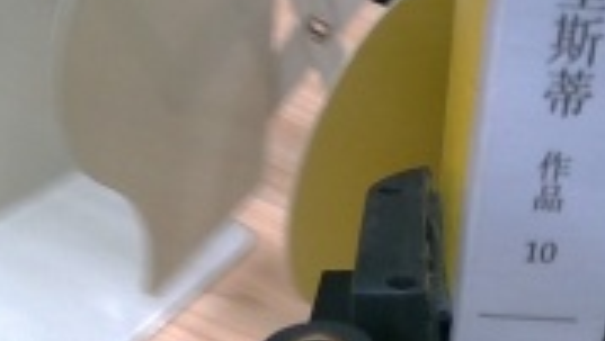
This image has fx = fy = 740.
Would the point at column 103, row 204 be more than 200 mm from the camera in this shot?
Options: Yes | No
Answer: Yes
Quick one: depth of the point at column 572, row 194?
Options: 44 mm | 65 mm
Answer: 65 mm
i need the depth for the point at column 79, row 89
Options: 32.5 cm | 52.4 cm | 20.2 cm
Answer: 20.2 cm
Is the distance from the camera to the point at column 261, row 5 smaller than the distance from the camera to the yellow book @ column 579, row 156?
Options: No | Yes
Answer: No
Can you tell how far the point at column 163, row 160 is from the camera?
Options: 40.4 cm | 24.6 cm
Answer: 24.6 cm
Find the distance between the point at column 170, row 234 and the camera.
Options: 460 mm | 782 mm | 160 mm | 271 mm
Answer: 271 mm
